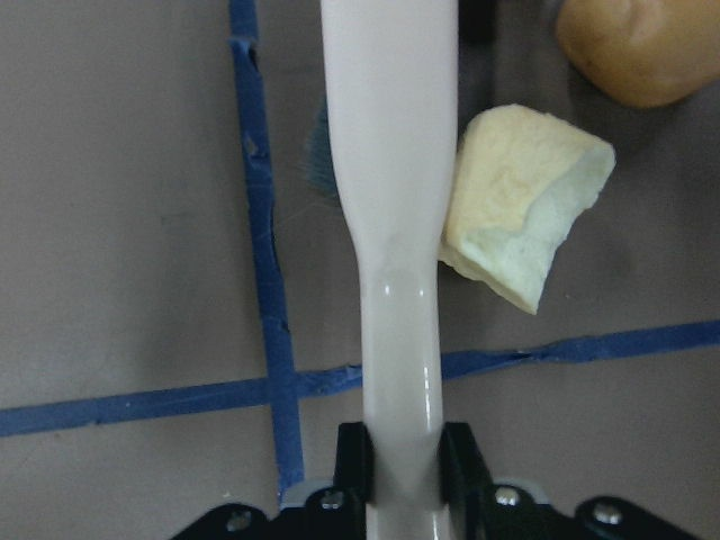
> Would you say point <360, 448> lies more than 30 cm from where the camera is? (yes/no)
no
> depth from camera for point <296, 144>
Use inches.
Estimated at 7.8 in.
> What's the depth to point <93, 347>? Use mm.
Point <93, 347> sits about 193 mm away.
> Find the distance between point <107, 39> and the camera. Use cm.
Roughly 19.6 cm.
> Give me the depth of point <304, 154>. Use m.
Roughly 0.198 m from the viewpoint.
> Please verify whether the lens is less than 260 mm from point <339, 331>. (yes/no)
yes
